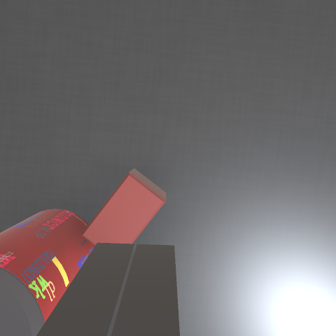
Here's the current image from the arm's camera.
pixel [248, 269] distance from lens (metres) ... 0.262
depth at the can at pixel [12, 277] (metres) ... 0.141
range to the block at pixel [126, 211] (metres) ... 0.220
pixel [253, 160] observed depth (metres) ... 0.256
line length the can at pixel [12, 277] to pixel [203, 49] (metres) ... 0.199
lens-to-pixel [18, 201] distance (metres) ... 0.258
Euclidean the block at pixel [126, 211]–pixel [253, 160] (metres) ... 0.107
